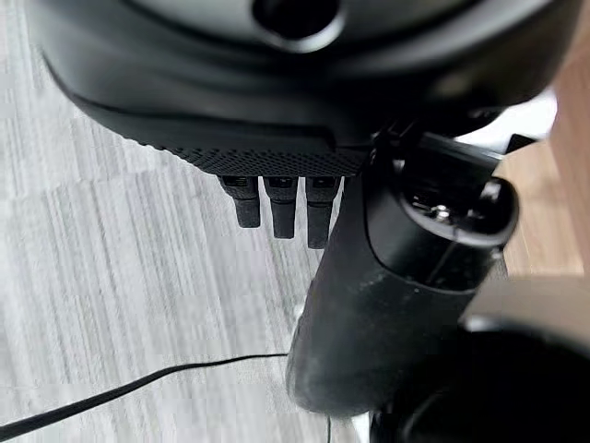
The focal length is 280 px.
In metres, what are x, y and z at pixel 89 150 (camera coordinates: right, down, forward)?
(-0.488, -0.183, 0.625)

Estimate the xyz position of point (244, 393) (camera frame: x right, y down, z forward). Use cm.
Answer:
(-13.4, 33.5, 58.7)

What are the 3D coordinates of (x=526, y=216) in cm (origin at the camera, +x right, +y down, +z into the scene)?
(44.3, -3.4, 57.1)

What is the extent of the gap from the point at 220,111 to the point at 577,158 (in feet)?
2.553

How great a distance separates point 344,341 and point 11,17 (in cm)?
108.9

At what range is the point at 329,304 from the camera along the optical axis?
0.267 ft

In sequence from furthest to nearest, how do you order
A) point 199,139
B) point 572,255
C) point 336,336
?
point 572,255, point 336,336, point 199,139

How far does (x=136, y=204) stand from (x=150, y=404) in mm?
421

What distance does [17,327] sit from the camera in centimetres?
58.5

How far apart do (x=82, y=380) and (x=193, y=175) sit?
1.588 ft

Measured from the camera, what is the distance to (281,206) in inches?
6.08

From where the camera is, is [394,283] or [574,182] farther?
[574,182]

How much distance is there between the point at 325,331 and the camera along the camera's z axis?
8.6 cm

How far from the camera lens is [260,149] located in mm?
66

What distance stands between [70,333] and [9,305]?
14.9cm

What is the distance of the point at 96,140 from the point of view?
627mm

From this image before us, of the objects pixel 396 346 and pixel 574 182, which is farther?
pixel 574 182

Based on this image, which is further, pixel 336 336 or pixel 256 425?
pixel 256 425

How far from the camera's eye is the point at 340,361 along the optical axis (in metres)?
0.091

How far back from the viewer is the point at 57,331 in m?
0.586

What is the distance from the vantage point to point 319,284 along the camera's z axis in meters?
0.087

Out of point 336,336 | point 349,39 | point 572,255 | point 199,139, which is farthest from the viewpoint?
point 572,255

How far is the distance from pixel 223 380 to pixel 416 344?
0.616m
